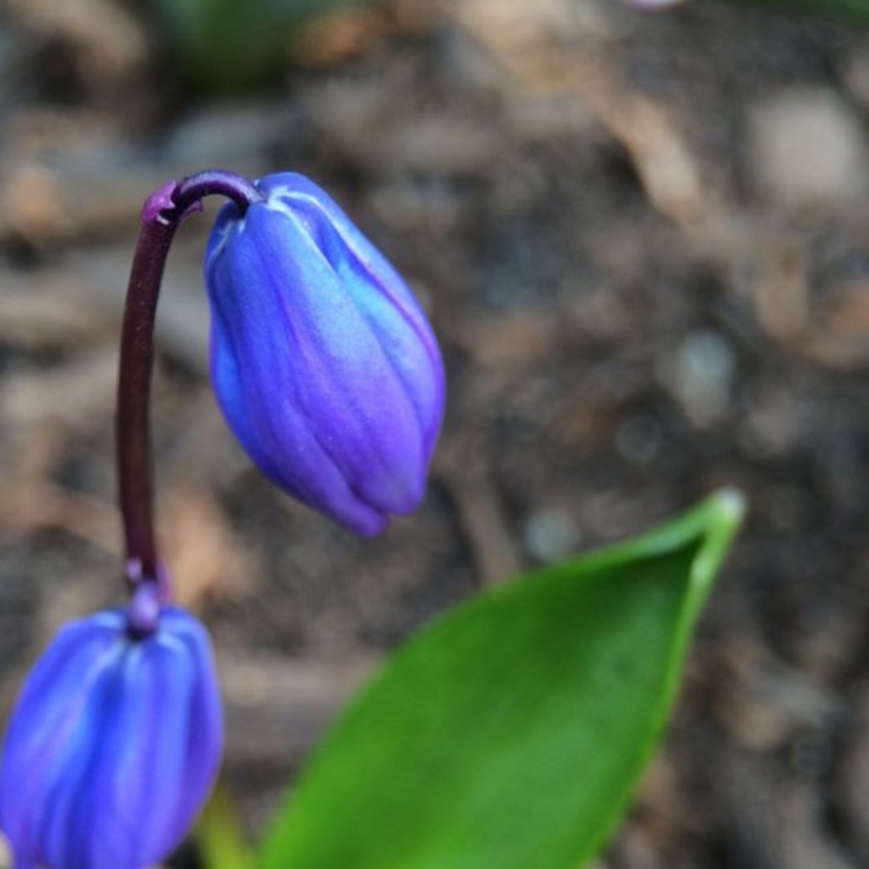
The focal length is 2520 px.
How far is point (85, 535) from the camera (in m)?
0.148
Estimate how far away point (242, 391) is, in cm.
9.6
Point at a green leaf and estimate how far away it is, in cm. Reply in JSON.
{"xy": [427, 826], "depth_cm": 11.9}
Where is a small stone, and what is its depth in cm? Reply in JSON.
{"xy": [702, 376], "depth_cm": 15.9}
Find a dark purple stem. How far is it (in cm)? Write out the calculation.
Pixel: (143, 358)
Edge pixels: (139, 626), (179, 179)
Span in pixels = sqrt((179 - 139)**2 + (626 - 179)**2) = 449 px
True span ~ 1.8 cm
Depth = focal length * true span / span in pixels = 2520 * 1.8 / 449 = 10.1 cm
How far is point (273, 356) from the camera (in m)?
0.095
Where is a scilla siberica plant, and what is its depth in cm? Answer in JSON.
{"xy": [403, 752], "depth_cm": 11.8}
